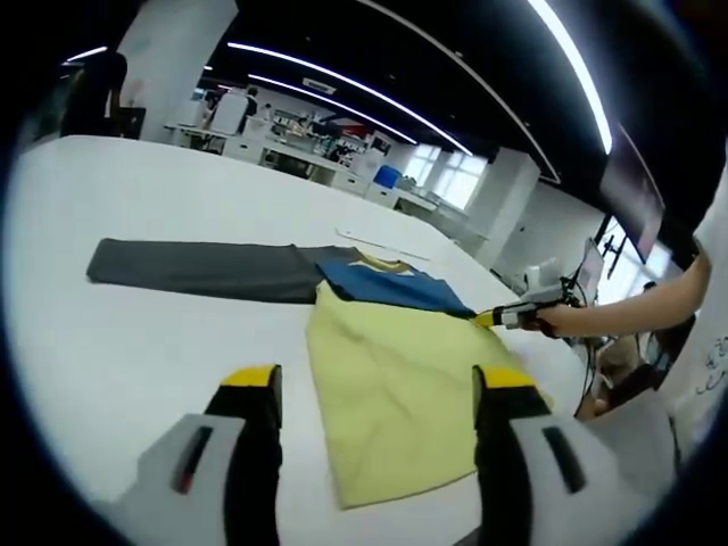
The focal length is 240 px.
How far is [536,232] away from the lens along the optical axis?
428.3 cm

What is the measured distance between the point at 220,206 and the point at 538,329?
27.11 inches

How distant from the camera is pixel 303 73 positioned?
415.9 cm

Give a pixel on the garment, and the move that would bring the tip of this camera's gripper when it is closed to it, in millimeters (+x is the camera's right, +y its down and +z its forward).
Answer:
[393,374], offset (22, 65, 116)

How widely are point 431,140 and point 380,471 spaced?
7.080m

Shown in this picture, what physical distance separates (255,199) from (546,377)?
786mm

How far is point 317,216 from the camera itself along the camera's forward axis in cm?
61.5

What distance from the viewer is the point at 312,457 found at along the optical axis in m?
0.127

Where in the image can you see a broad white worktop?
[137,330]

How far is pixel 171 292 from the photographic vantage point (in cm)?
18.4

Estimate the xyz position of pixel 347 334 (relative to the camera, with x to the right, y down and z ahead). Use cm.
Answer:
(-3.1, 7.7, 26.7)

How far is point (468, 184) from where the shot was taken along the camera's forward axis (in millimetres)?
5285

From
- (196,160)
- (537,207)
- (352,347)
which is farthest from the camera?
(537,207)

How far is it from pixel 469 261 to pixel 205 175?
1031 mm

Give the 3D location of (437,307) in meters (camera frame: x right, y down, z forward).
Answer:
(0.115, 0.073, 0.427)

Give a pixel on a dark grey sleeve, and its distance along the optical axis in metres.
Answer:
(198,271), 0.233 metres

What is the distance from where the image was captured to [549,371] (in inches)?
15.40

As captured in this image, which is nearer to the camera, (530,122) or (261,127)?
(261,127)

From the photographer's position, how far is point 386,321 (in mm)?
325
